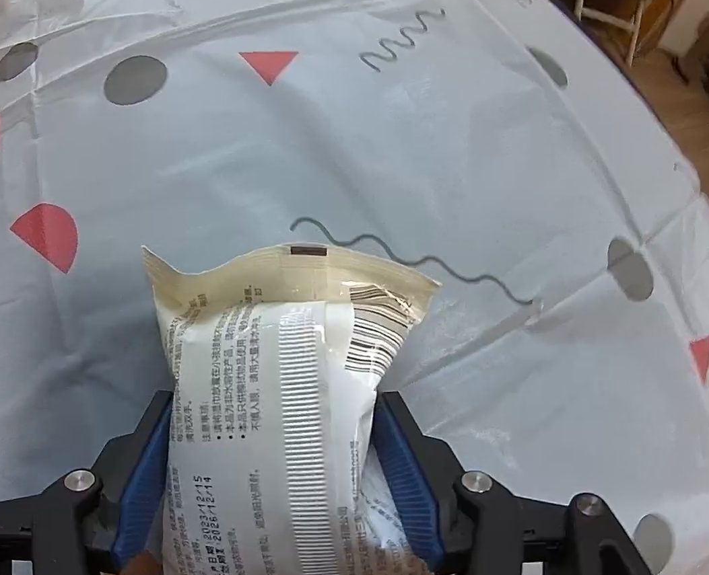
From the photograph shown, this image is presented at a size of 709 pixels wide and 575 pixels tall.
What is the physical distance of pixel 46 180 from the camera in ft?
0.423

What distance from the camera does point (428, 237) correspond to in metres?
0.143

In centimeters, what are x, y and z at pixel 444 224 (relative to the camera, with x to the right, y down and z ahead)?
(3.3, -2.2, 14.5)

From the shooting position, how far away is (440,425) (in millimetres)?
122

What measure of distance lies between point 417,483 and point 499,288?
0.083m

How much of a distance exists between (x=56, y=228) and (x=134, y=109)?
61 millimetres

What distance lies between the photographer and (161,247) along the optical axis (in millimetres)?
128

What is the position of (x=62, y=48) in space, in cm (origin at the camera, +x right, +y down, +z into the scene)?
(-14.8, -13.2, 15.1)

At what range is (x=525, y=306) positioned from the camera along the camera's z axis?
14.0cm

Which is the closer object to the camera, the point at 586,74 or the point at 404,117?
the point at 404,117

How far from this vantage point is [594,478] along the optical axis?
0.123 metres

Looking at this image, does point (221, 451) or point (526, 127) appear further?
point (526, 127)

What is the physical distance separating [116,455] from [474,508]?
0.243ft

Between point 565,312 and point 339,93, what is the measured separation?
12.5 centimetres

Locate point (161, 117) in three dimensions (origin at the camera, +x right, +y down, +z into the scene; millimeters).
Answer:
(-76, -71, 145)

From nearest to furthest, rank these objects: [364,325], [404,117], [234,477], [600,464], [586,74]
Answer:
[234,477]
[364,325]
[600,464]
[404,117]
[586,74]

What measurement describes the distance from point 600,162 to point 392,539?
0.188 m

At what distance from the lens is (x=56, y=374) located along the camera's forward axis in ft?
0.354

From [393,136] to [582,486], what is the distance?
150 mm

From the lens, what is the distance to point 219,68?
0.516ft

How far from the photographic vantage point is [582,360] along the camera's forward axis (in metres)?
0.137

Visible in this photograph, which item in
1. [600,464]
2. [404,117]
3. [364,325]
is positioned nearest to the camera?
[364,325]

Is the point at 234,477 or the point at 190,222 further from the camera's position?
the point at 190,222
